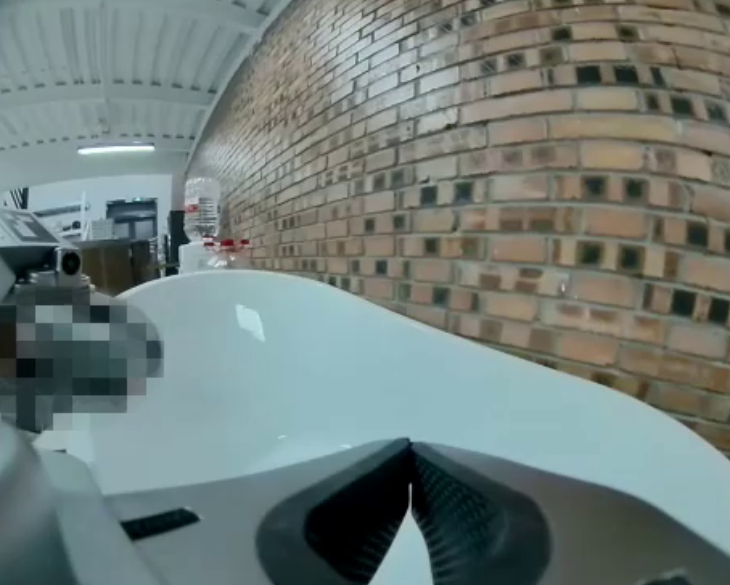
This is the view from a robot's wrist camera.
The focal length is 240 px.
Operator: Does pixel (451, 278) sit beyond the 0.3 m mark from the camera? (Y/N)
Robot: Y
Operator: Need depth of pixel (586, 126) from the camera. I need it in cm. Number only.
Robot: 28.2
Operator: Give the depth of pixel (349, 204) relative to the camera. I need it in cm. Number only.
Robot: 73.8
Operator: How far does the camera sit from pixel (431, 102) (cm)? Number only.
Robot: 49.9
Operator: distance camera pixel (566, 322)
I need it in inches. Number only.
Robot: 13.6
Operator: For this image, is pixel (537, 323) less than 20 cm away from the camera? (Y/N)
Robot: N
